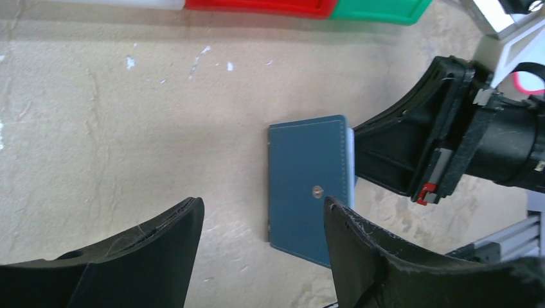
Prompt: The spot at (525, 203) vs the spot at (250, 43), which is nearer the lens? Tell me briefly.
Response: I'd say the spot at (250, 43).

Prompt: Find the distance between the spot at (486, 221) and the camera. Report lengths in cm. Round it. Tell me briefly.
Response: The spot at (486, 221) sits about 46cm away.

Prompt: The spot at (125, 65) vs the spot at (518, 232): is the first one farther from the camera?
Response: no

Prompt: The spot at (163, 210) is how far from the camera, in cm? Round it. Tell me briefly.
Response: I'd estimate 20cm.

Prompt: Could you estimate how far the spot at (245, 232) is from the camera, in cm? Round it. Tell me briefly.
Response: 23cm, roughly.

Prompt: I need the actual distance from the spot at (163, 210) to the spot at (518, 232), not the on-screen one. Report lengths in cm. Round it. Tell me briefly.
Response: The distance is about 64cm.

